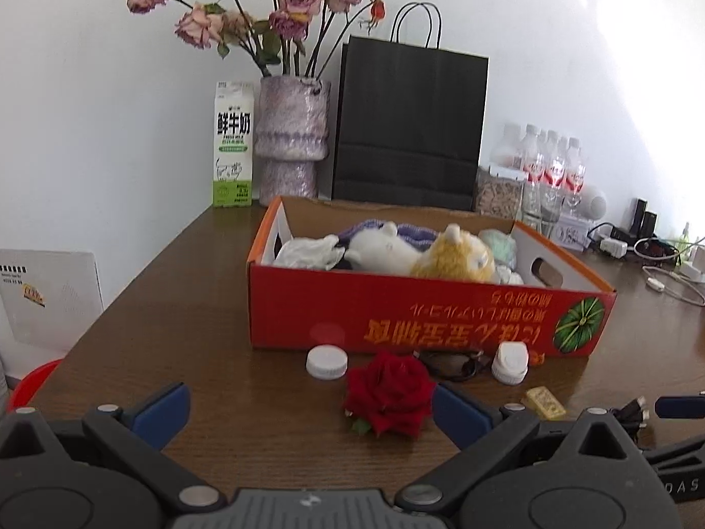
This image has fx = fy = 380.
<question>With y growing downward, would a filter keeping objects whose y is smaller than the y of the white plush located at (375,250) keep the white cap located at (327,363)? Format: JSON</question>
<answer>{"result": "no"}</answer>
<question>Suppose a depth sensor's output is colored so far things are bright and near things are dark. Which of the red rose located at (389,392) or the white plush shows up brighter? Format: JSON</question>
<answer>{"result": "the white plush"}</answer>
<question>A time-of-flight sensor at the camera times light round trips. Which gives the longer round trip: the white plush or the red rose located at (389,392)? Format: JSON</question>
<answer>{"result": "the white plush"}</answer>
